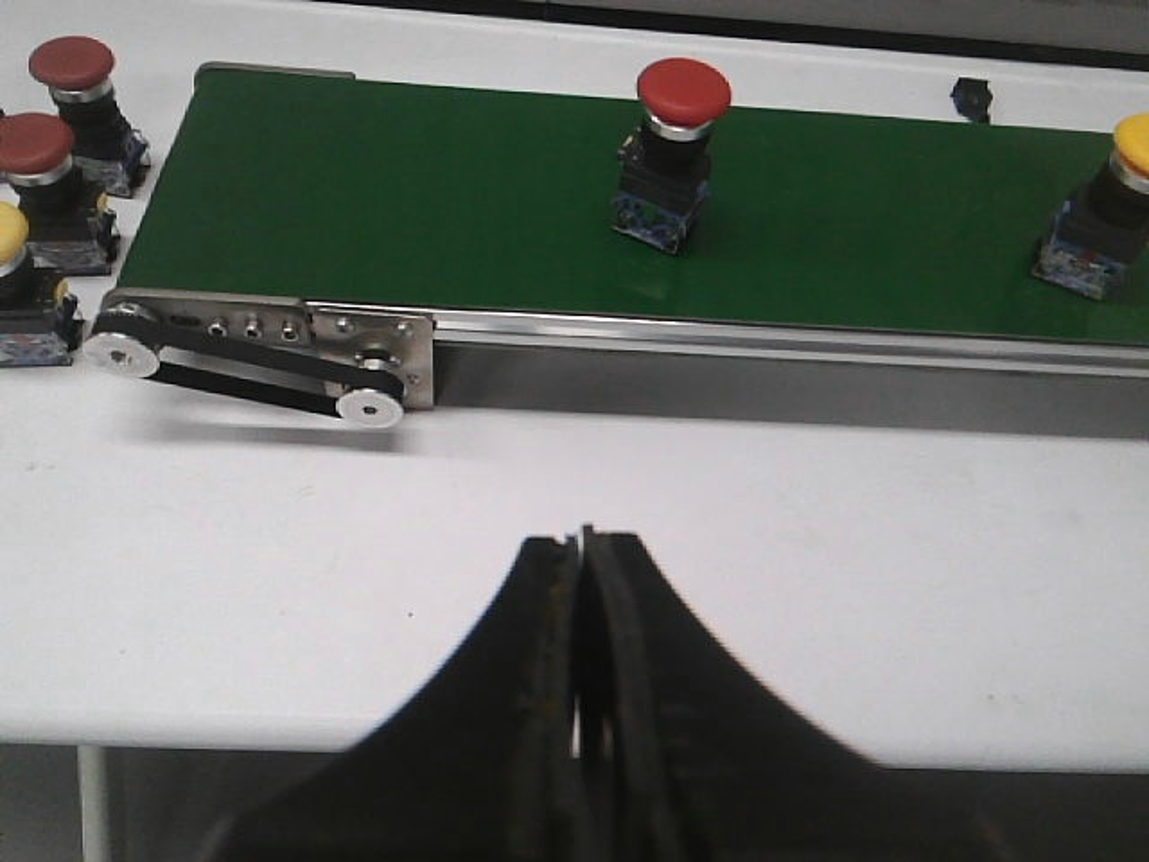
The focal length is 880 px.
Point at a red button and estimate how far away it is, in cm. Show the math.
Position in the image: (684, 90)
Endpoints: (638, 92), (729, 92)
Size in pixels = 729 - 638 = 91 px
Real size ≈ 3.7 cm
Depth = focal length · real size / size in pixels = 880 · 3.7 / 91 = 35.8 cm
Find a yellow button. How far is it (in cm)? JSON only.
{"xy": [13, 225], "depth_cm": 36.5}
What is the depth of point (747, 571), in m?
0.384
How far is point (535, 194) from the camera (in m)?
0.412
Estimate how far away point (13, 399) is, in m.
0.402
